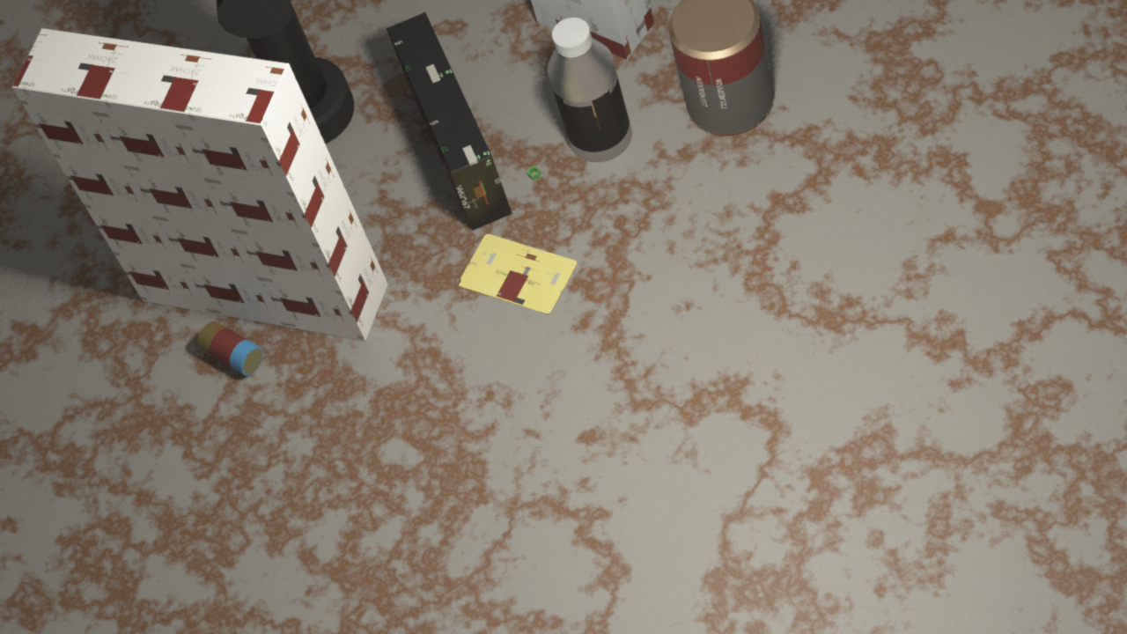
the can located at (722, 63) camera distance: 195 centimeters.
the bottle located at (588, 93) to the can located at (722, 63) straight line: 11 centimeters.
estimated 3D distance, pixel (441, 9) to the box located at (449, 121): 21 centimeters.
the bottle located at (588, 93) depth value: 196 centimeters.
the box located at (449, 121) observed depth: 199 centimeters.
d_depth(pixel (441, 9), pixel (853, 563)): 36 centimeters.
